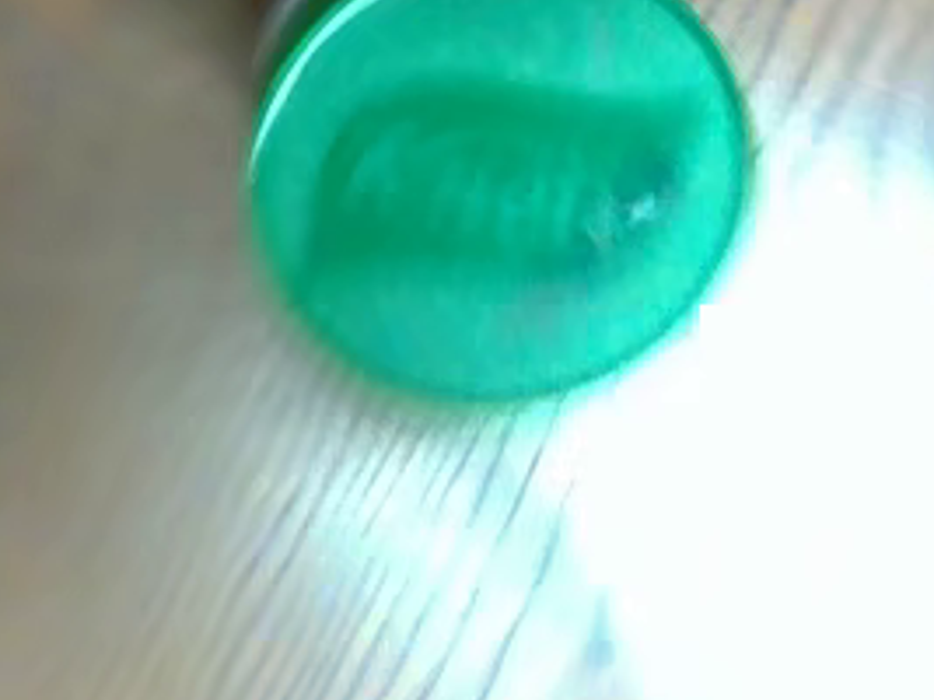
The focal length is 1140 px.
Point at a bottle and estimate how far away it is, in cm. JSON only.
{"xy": [494, 159], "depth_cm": 14.8}
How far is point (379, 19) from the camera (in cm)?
13.9
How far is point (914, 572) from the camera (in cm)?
28.7
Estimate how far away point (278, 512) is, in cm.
26.0
